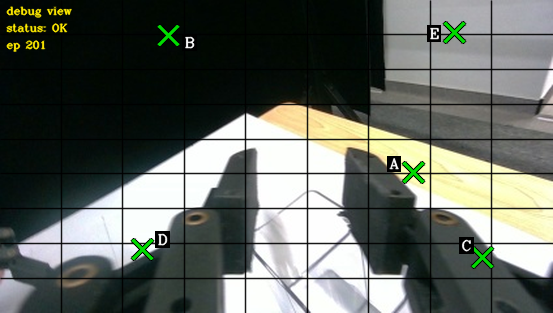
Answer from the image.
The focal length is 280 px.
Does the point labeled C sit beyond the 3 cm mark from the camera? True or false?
True
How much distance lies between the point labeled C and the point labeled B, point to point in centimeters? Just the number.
117.8
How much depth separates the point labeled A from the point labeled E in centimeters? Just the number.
95.3
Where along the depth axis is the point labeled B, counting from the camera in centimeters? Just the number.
104.6
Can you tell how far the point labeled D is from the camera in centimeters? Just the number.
33.6
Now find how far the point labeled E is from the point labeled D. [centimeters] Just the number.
154.3
